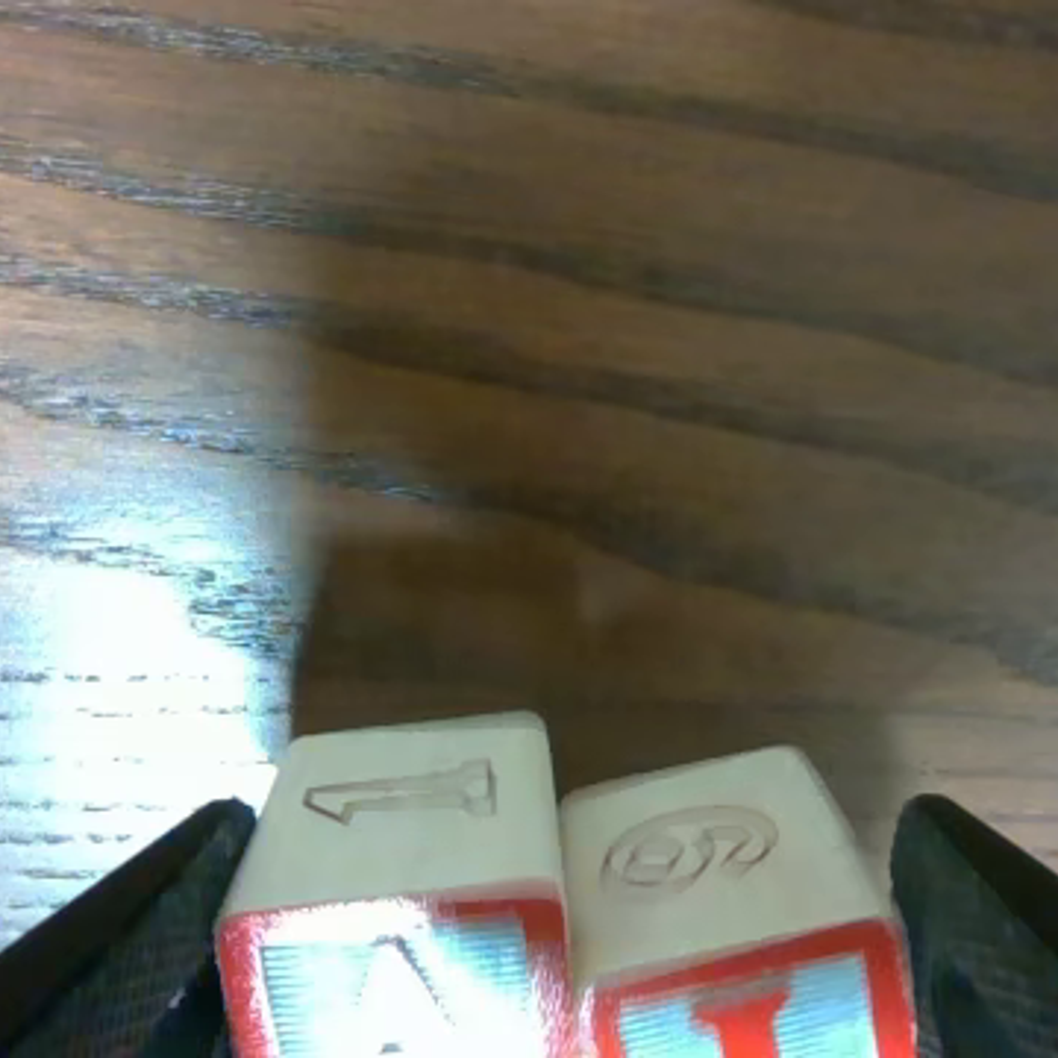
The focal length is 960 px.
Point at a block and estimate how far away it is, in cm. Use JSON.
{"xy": [392, 912], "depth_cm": 7.7}
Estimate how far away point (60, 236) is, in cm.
9.1
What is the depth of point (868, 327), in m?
0.099
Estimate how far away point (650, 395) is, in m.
0.099
